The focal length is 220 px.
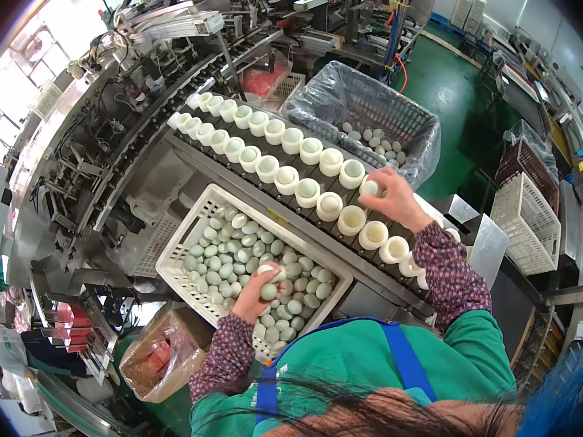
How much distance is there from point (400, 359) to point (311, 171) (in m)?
0.498

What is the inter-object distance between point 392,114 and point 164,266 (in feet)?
3.145

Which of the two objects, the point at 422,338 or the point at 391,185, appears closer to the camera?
the point at 422,338

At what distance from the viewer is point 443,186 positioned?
1698mm

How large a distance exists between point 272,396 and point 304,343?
105 millimetres

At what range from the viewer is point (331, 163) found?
0.549 metres

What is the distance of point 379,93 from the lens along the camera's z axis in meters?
0.654

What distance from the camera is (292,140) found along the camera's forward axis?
57.3cm

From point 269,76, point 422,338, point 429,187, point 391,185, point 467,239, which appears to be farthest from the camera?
point 429,187

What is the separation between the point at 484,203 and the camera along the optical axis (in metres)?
1.302

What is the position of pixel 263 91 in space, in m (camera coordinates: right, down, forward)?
(-0.189, -0.838, 1.294)

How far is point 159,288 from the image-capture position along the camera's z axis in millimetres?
1309

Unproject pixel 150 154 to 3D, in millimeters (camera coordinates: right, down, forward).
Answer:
(-787, -371, 1037)

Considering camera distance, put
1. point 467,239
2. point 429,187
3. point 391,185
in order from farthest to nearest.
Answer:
point 429,187, point 467,239, point 391,185

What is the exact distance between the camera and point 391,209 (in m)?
0.379

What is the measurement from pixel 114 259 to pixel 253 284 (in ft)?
3.544

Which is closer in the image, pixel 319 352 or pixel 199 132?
pixel 319 352

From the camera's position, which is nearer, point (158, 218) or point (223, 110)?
point (223, 110)

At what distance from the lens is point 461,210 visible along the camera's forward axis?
1.793 ft

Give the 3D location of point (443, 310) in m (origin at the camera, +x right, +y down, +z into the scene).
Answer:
(0.309, 0.182, 0.349)

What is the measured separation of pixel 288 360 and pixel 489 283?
530mm

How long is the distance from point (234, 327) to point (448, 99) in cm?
300.4

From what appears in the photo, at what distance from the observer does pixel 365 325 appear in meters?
0.311
